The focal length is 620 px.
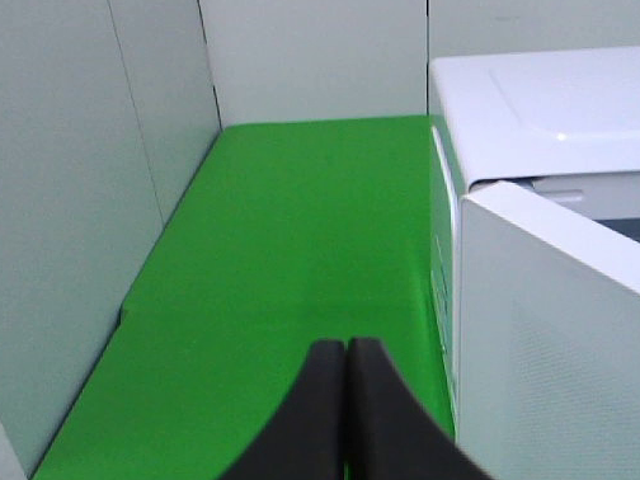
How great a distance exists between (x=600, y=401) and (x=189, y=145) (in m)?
0.703

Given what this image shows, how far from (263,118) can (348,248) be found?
0.362 metres

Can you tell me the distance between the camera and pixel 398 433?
0.276 feet

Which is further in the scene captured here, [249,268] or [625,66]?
[249,268]

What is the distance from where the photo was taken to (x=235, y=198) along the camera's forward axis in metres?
0.851

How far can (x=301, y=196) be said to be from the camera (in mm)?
838

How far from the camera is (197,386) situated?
22.20 inches

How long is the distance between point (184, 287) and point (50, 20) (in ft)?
0.957

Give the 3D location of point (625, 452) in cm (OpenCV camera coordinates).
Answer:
(14.1, 9.8, 28.9)

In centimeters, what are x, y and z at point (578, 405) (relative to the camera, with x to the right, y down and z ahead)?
(12.7, 8.1, 30.8)

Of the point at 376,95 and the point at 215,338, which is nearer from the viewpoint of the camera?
the point at 215,338

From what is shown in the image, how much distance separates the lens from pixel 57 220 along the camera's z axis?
55.4 cm

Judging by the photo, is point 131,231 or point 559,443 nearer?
point 559,443

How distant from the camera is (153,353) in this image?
1.990 ft

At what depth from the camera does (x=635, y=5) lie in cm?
84.0

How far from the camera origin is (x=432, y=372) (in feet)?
1.790

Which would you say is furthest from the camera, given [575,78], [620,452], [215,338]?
[215,338]

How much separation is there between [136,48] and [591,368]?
1.992ft

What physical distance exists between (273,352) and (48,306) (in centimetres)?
19.6

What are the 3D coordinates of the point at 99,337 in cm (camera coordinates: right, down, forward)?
(-21.4, 9.4, 62.6)

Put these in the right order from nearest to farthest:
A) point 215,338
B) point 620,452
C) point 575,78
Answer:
point 620,452 → point 575,78 → point 215,338

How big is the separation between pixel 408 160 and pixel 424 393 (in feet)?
1.440

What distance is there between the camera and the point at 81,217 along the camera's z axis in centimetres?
59.6
